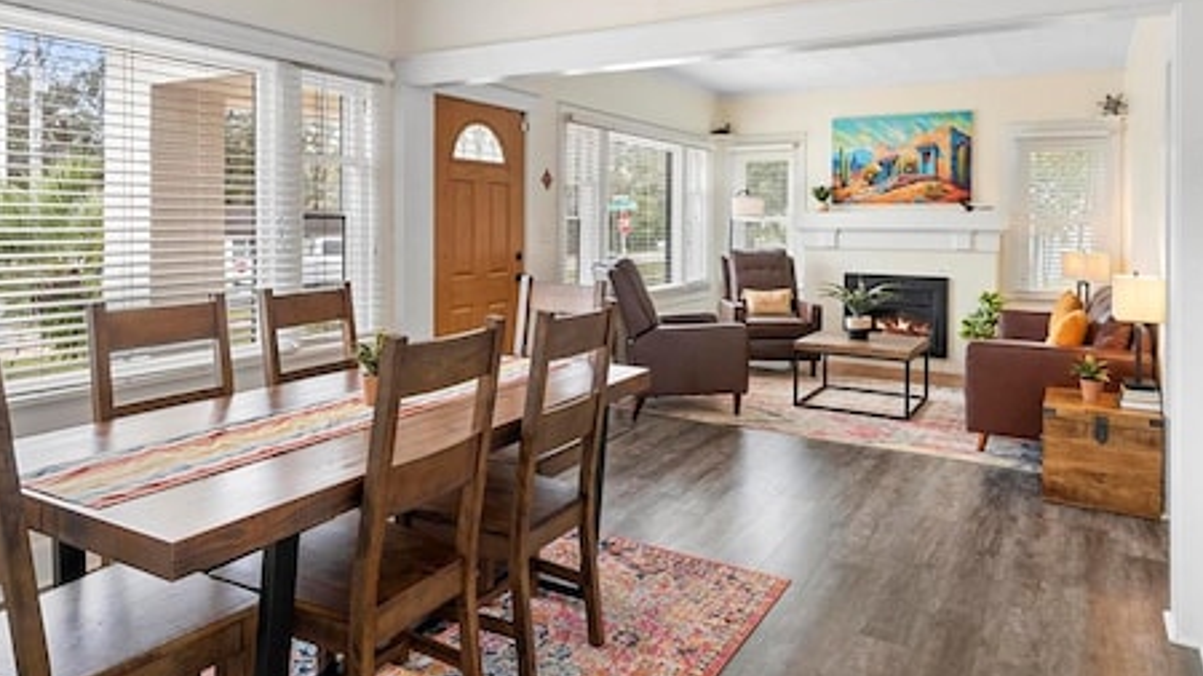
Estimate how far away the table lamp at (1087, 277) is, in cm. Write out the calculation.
Edges: (1085, 251), (1085, 304)
True size ≈ 34.9 cm
Size in the image = 304 - 251 = 53 px
Focal length ≈ 900 px
Distance = focal length · true size / size in the image = 900 · 34.9 / 53 = 592.6 cm
